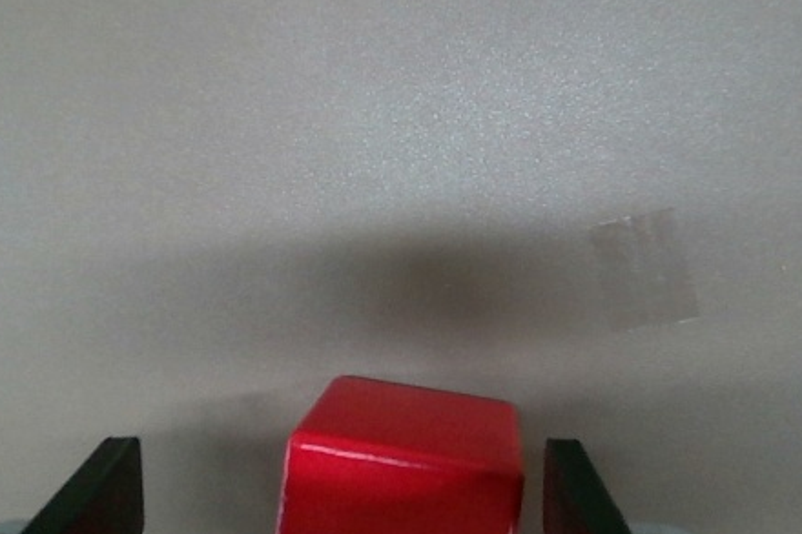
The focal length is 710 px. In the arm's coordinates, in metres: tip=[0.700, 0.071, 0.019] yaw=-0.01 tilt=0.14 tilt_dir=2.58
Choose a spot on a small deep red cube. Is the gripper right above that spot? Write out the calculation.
Small deep red cube: pixel (400, 500)
Spot straight below the gripper: (344, 457)
Offset right in the picture ≈ 0.015 m
Offset up in the picture ≈ -0.002 m
Picture right, in the arm's axes = (cos(yaw), sin(yaw)) = (cos(-0.01), sin(-0.01)) = (1.000, -0.010)
Picture up, in the arm's axes = (-sin(yaw), cos(yaw)) = (0.010, 1.000)
Move = offset right · picture right + offset up · picture up = 0.015 · (1.000, -0.010) + (-0.002) · (0.010, 1.000) = (0.015, -0.002) m
New position = tip + move = (0.700, 0.071) + (0.015, -0.002) = (0.715, 0.069) m
Length of the move = √(0.015² + (-0.002)²) = 0.015 m
Lined up (within 0.02 m)? 0.015 < 0.02, so yes
